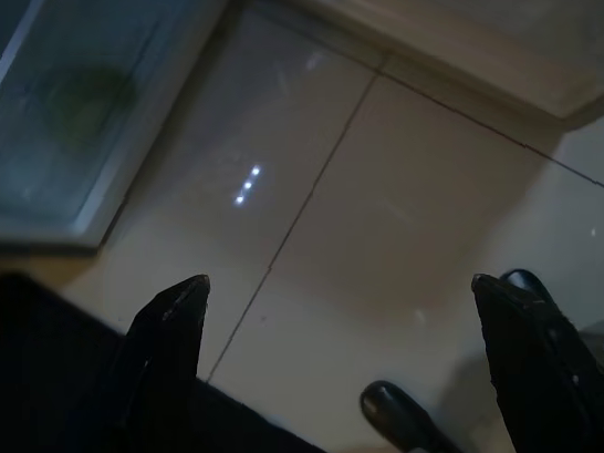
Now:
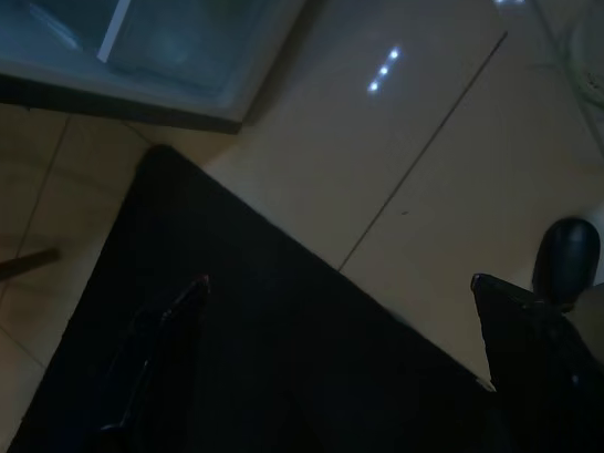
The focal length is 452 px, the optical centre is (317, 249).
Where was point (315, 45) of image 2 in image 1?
[168, 174]
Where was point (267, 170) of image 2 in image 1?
[127, 289]
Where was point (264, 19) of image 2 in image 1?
[115, 155]
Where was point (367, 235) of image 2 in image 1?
[231, 344]
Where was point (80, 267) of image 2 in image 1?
out of view
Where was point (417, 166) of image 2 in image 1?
[271, 275]
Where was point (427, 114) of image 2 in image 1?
[274, 229]
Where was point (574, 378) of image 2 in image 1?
on the gripper
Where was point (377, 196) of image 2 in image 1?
[237, 306]
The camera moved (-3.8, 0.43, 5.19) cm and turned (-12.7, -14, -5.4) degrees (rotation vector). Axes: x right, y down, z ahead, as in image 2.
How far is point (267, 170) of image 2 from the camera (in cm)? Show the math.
Same point in image 1: (127, 289)
Lens distortion: small
Corrected for the turn = (127, 289) rotated by (12.7, 14, 5.4) degrees = (248, 177)
Parallax in x = 248 - 267 = -19 px
Pixels from centre = 248 - 317 = -69 px
Depth = (focal length * move right - pixels from centre * move ahead) / parallax = (452 * (-3.8) - (-69) * 5.19) / (-19) = (-1717.6 - (-358.11)) / (-19) = -1359.49 / (-19) = 71.6 cm
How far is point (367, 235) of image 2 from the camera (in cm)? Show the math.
Same point in image 1: (231, 344)
Lens distortion: small
Corrected for the turn = (231, 344) rotated by (12.7, 14, 5.4) degrees = (340, 238)
Parallax in x = 340 - 367 = -27 px
Pixels from centre = 340 - 317 = 23 px
Depth = (focal length * move right - pixels from centre * move ahead) / parallax = (452 * (-3.8) - 23 * 5.19) / (-27) = (-1717.6 - 119.37) / (-27) = -1836.97 / (-27) = 68.0 cm
